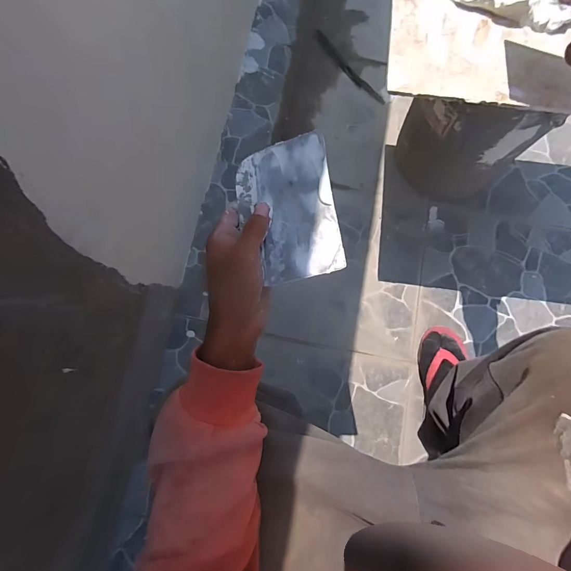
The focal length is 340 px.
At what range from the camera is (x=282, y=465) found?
355 mm

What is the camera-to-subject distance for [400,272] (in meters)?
0.792

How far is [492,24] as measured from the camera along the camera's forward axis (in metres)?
0.490

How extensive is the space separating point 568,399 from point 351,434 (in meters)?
0.477

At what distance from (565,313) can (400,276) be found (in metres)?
0.378

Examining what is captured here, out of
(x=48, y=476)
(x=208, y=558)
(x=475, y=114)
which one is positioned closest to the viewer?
(x=208, y=558)

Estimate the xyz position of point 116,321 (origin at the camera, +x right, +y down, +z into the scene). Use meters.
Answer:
(-0.249, 0.053, 0.499)

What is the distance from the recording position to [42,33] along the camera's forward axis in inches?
12.62

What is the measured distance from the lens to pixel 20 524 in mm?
379

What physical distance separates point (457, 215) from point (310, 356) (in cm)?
49.6

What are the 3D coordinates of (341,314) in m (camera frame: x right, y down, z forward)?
(0.127, 0.065, 0.764)

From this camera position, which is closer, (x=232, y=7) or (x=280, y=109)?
(x=232, y=7)

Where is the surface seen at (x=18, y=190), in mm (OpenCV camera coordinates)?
(-238, -85, 302)

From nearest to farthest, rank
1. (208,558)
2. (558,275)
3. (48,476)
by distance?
(208,558) < (48,476) < (558,275)

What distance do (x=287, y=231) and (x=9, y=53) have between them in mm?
282

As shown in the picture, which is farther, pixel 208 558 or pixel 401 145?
pixel 401 145

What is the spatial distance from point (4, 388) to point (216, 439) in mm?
214

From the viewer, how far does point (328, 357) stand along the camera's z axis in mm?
745

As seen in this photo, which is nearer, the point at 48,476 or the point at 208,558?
the point at 208,558

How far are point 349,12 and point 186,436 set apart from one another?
113.5 cm

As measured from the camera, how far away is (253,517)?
1.030 ft

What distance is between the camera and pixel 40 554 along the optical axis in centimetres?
41.3

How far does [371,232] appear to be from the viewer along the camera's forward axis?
0.813 metres
